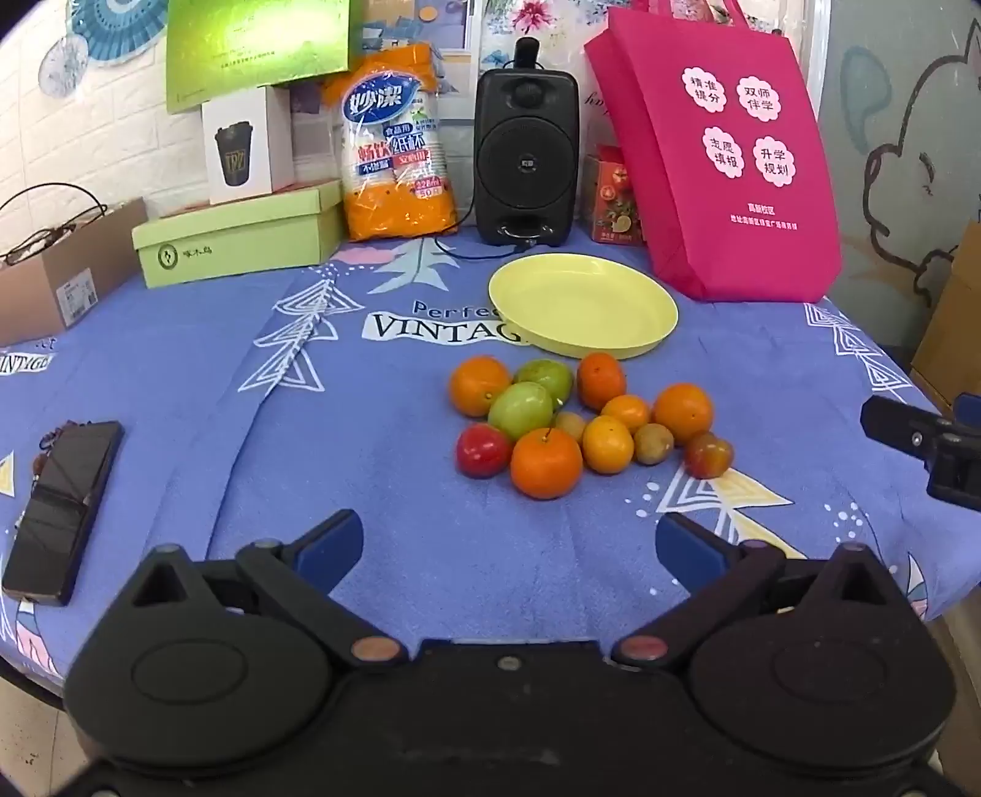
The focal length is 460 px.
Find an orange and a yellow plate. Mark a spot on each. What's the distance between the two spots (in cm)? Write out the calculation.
Orange: at (546, 458), depth ≈ 25.8 cm
Yellow plate: at (574, 305), depth ≈ 45.2 cm
Difference across the image ≈ 13.9 cm
Depth difference = 45.2 − 25.8 = 19.4 cm
Straight-line distance = √(difference across the image² + depth difference²) = √(13.9² + 19.4²) = 23.9 cm
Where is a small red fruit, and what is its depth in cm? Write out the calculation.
Position in the image: (482, 446)
Edge pixels: (455, 450), (511, 450)
Apparent span = 511 − 455 = 56 px
Actual span ≈ 3.4 cm
Depth = focal length × actual span / apparent span = 460 × 3.4 / 56 = 27.9 cm
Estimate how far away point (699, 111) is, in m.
0.447
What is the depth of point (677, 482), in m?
0.278
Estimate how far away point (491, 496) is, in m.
0.269
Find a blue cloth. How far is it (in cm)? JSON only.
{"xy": [274, 402], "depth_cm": 32.1}
